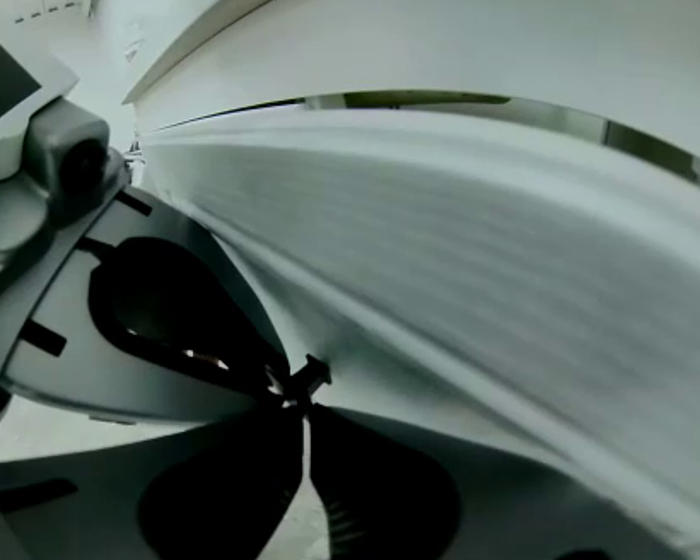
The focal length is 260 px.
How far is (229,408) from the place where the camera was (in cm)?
8.0

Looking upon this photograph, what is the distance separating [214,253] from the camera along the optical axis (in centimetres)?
11.5

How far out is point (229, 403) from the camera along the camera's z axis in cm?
8.0

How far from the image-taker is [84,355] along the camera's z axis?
0.172 ft

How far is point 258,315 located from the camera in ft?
0.403

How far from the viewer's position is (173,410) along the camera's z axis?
6.5cm
